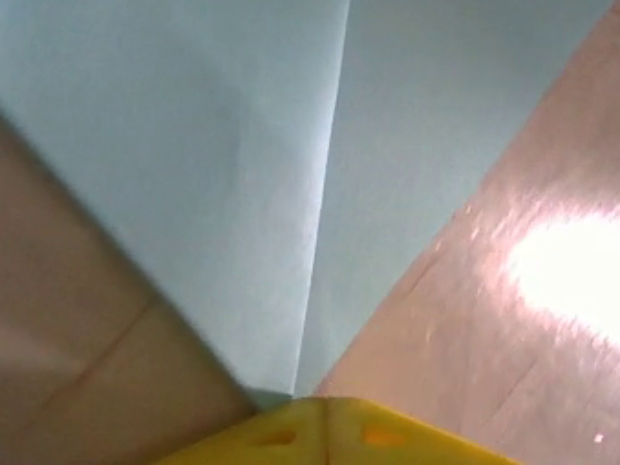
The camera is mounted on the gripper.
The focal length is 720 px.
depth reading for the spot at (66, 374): 0.072 m
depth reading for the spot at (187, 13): 0.070 m
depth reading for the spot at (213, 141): 0.076 m
